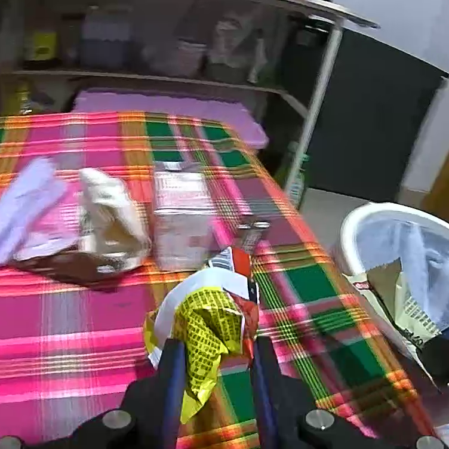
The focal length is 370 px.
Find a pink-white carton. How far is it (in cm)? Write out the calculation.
Pixel: (183, 218)
Edge pixels: (153, 215), (216, 215)
Size in pixels = 216 − 153 = 63 px
Actual size ≈ 3.9 cm
Depth = focal length × actual size / size in pixels = 370 × 3.9 / 63 = 22.9 cm
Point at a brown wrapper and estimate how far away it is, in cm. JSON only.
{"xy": [77, 270], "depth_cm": 22.1}
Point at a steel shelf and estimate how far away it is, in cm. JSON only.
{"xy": [162, 22], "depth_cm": 108.2}
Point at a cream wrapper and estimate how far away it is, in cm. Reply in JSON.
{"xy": [110, 218], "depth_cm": 22.0}
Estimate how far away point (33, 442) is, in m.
0.15
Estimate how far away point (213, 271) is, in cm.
13.1
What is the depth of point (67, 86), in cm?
109.6
